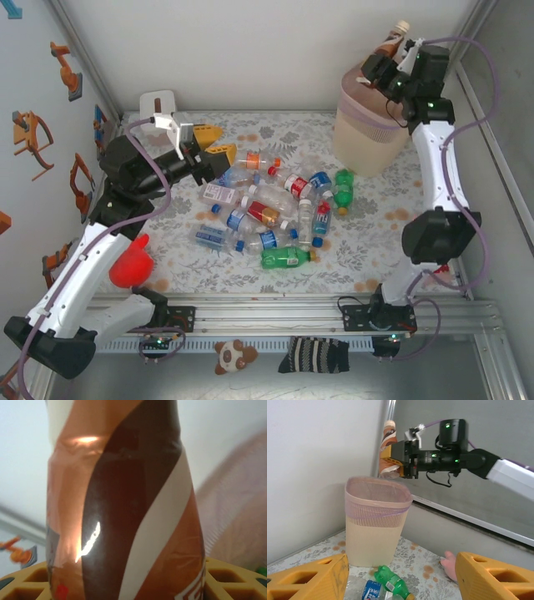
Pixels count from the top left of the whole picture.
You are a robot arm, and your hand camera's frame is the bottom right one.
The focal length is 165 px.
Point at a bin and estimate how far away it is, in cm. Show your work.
Location: (376, 525)
Edges: (346, 522), (404, 522)
Apparent span = 404 - 346 = 58 px
Actual span ≈ 20.9 cm
Distance = focal length × actual span / apparent span = 165 × 20.9 / 58 = 59.5 cm
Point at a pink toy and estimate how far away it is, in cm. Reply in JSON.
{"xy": [450, 564], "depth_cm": 65.9}
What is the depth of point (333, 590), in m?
0.075
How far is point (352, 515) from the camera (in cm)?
54.8
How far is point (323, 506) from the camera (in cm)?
73.9
